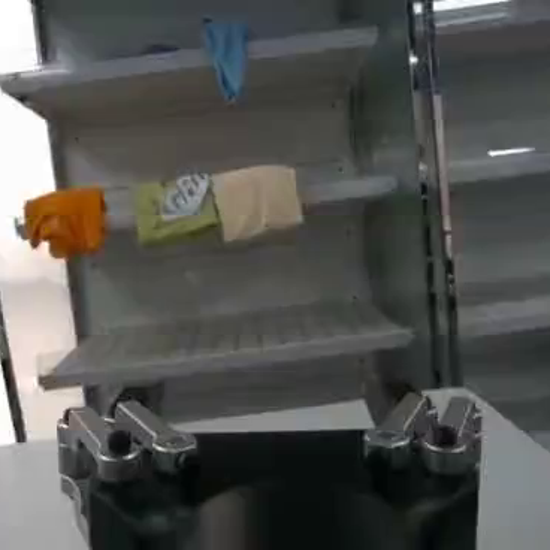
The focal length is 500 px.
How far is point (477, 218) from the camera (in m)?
1.520
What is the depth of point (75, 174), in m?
1.537
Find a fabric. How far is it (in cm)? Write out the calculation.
Position in the image: (256, 192)
Opposite edges: (218, 209), (295, 193)
Size in pixels = √((295 - 218)² + (209 - 193)²) = 79 px
Real size ≈ 18.2 cm
Depth = focal length × real size / size in pixels = 500 × 18.2 / 79 = 115.2 cm
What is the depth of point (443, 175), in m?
1.030
